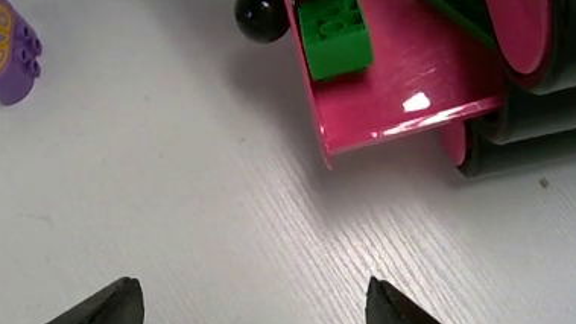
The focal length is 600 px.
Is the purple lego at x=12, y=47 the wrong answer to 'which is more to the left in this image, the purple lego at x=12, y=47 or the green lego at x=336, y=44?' no
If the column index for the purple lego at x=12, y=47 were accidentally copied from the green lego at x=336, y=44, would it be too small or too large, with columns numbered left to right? too large
